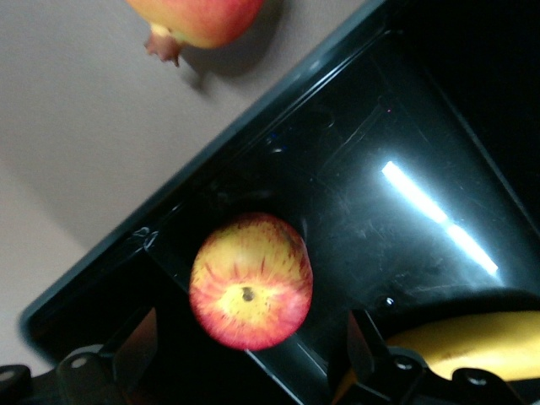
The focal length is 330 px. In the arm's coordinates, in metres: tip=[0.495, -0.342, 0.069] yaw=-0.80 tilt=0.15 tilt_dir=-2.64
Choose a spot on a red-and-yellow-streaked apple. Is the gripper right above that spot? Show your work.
Red-and-yellow-streaked apple: at (251, 280)
Spot straight below the gripper: (253, 324)
Error right in the picture ≈ 0.000 m
Error up in the picture ≈ 0.026 m
Picture right, in the arm's axes = (cos(yaw), sin(yaw)) = (cos(-0.80), sin(-0.80)) = (0.697, -0.717)
Picture up, in the arm's axes = (-sin(yaw), cos(yaw)) = (0.717, 0.697)
Move = error right × picture right + error up × picture up = 0.000 × (0.697, -0.717) + 0.026 × (0.717, 0.697) = (0.019, 0.018) m
Target = tip + move = (0.495, -0.342) + (0.019, 0.018) = (0.514, -0.324) m
Length of the move = √(0.019² + 0.018²) = 0.026 m
Lined up (within 0.02 m)? 0.026 ≥ 0.02, so no
